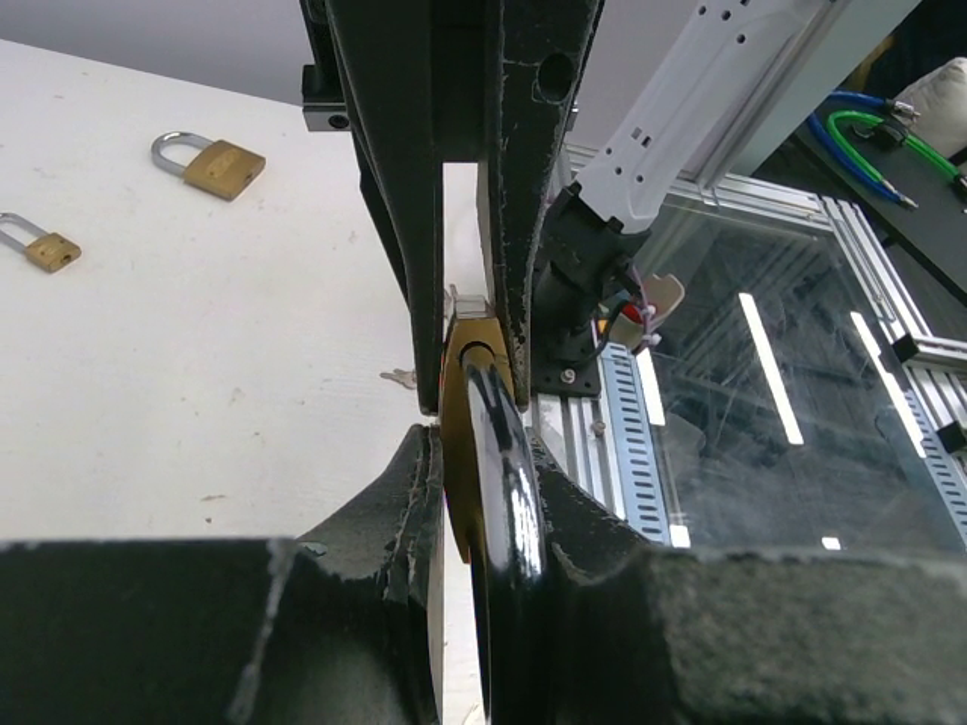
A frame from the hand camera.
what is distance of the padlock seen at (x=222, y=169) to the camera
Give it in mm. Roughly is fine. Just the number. 582
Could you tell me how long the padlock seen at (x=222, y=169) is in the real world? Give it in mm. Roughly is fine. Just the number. 107
